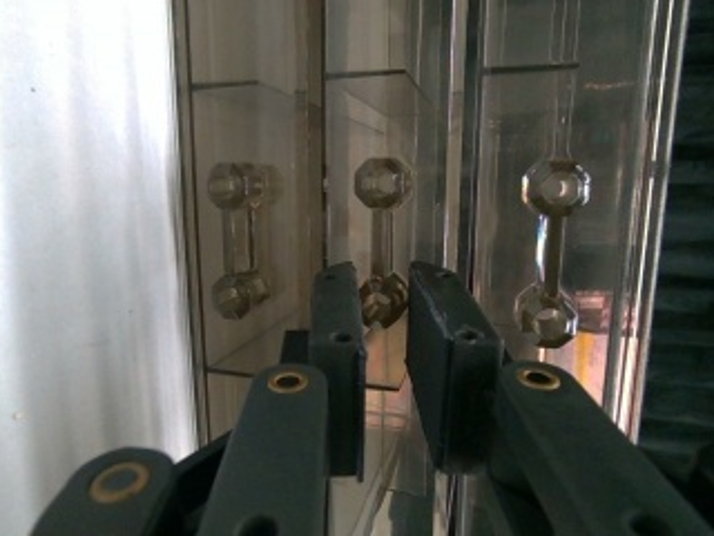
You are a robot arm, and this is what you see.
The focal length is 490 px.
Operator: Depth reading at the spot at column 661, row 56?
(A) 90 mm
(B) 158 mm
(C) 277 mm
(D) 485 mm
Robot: A
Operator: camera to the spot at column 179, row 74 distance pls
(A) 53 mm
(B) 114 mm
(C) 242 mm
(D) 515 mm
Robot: B
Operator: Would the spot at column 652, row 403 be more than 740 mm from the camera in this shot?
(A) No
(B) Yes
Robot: B
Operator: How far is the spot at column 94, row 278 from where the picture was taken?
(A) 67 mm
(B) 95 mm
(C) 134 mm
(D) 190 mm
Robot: B
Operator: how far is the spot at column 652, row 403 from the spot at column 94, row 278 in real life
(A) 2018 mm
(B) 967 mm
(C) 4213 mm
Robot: A
